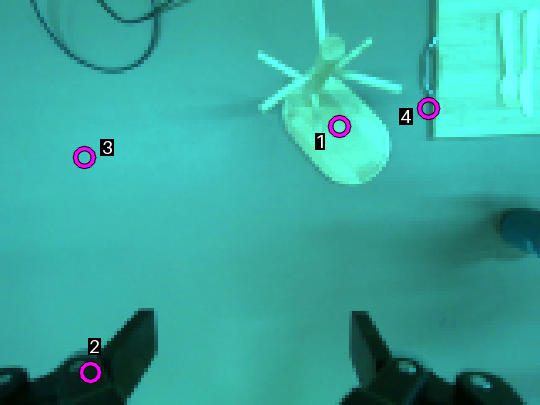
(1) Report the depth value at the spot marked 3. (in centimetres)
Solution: 62.3cm or so.
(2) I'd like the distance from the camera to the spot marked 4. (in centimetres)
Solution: Looks like 59.4cm.
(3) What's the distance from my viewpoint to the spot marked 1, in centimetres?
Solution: 59.4cm or so.
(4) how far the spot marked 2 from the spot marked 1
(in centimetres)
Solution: About 55.7cm, straight-line.
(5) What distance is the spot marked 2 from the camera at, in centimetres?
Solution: Around 10.2cm.
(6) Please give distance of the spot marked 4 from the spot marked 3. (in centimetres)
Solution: Best guess: 64.2cm.
